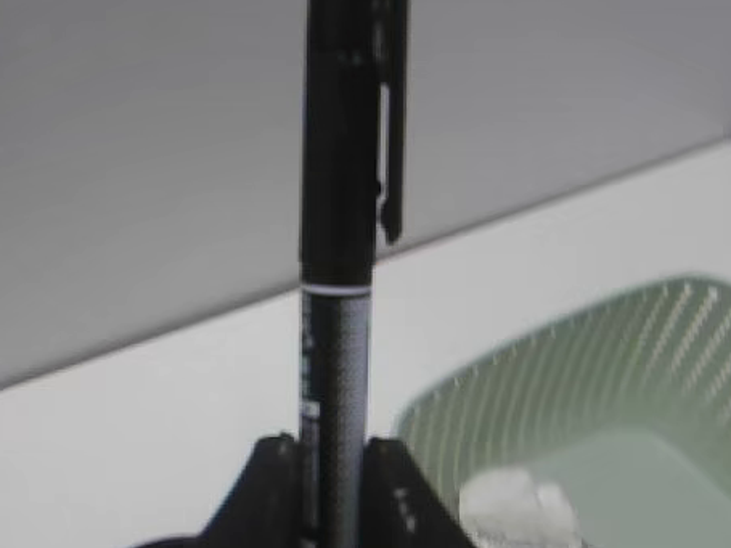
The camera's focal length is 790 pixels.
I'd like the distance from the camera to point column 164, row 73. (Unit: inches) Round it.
The camera is 12in from point column 164, row 73.
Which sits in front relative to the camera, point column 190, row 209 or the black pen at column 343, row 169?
The closer one is the black pen at column 343, row 169.
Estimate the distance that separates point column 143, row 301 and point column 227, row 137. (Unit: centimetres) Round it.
Looks like 9cm.
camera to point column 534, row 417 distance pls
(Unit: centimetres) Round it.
37cm or so.
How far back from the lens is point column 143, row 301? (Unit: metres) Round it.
Point column 143, row 301 sits about 0.39m away.
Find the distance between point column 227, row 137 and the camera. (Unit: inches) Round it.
Roughly 14in.
